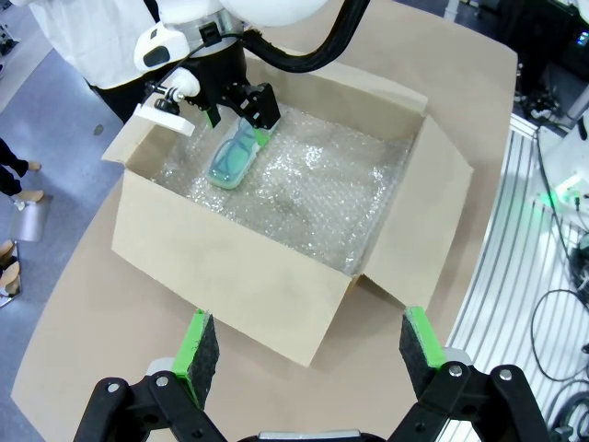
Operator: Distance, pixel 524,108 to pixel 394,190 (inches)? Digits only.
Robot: 66.9
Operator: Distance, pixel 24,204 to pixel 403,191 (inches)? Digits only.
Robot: 86.1
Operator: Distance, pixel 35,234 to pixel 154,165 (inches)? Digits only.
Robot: 67.2
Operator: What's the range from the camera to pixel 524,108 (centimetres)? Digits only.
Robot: 151.1
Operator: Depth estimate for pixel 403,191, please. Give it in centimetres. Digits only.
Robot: 38.1
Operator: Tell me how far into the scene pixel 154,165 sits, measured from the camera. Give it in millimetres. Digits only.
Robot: 494
